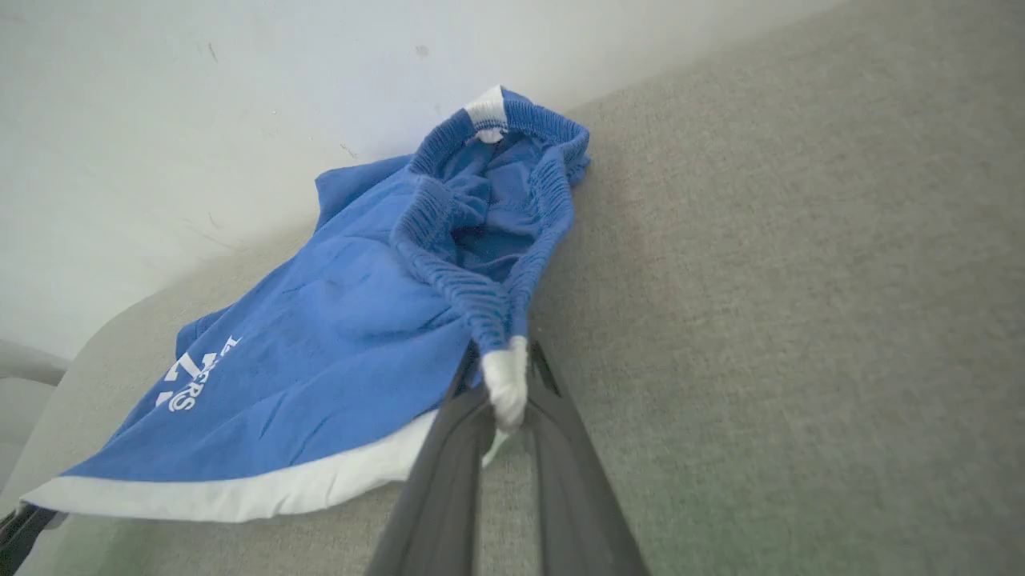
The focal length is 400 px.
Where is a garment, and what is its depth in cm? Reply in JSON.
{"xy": [279, 422], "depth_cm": 16.5}
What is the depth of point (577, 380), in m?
0.150
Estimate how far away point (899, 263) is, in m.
0.125
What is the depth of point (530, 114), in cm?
20.9
